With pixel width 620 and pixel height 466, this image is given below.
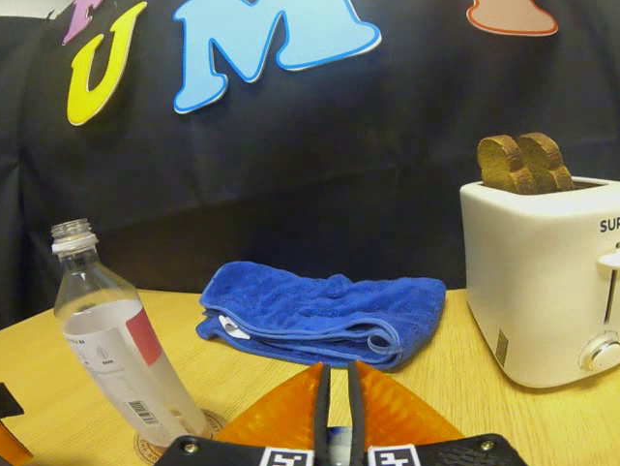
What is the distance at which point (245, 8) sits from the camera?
379 mm

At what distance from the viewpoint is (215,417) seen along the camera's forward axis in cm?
21.3

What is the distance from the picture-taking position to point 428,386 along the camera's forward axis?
217 mm

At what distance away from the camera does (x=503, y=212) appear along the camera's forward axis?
180 millimetres

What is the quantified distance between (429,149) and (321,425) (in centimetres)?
36.9

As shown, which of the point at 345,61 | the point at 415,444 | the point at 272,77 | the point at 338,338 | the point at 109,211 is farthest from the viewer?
the point at 109,211

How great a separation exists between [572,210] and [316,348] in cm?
26.1

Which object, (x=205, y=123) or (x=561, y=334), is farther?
(x=205, y=123)

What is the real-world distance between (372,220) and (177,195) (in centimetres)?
33.6

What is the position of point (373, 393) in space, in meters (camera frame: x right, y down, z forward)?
(0.025, 0.075, 0.109)

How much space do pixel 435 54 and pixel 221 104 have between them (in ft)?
1.064

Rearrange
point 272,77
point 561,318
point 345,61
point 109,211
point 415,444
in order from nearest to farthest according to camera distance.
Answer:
point 415,444
point 561,318
point 345,61
point 272,77
point 109,211

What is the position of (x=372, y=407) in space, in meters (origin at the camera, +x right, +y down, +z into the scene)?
(0.022, 0.074, 0.097)

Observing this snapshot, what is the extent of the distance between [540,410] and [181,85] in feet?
2.182

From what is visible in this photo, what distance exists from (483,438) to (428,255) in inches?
14.19

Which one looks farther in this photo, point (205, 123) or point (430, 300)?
point (205, 123)

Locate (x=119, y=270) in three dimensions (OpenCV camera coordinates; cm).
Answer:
(-45.1, 10.0, 62.4)

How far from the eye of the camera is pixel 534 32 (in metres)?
0.257

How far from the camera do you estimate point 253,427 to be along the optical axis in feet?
0.276

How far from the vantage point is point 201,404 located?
235 mm

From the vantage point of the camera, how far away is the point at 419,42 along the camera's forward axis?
1.045 feet

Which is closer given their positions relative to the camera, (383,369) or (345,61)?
(383,369)

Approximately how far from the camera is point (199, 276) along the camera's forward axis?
544mm
